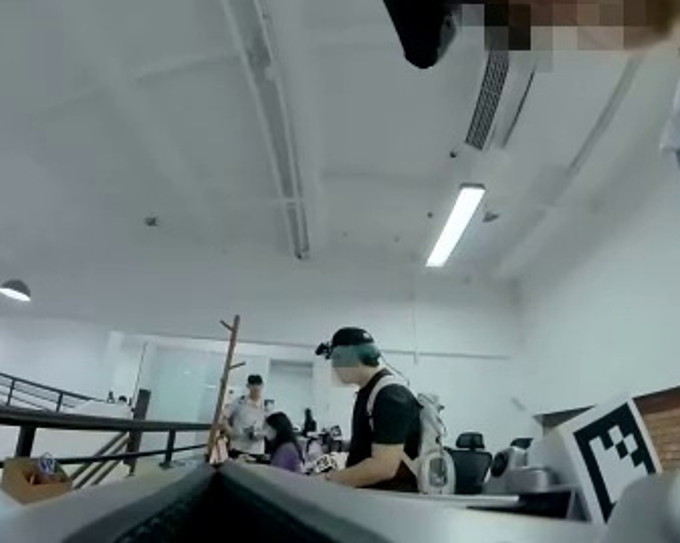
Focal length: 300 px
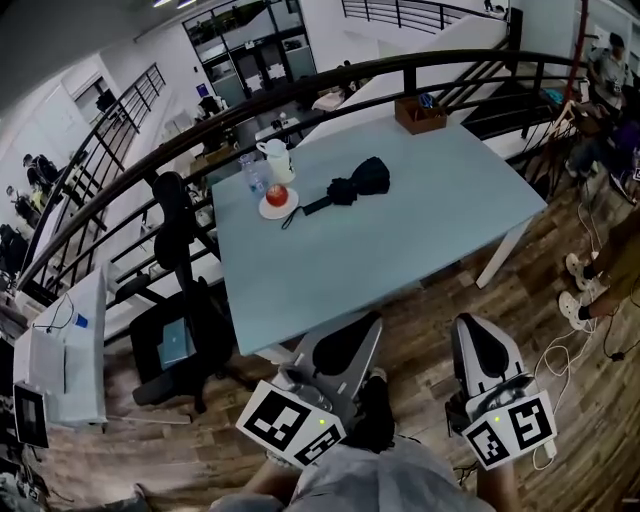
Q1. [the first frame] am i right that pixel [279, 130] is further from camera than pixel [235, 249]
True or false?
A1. False.

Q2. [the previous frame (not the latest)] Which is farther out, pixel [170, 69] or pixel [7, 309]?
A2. Pixel [7, 309].

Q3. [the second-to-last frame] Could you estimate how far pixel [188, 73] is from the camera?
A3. 2.15 metres.

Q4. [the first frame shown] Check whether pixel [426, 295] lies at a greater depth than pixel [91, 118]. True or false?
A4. True.

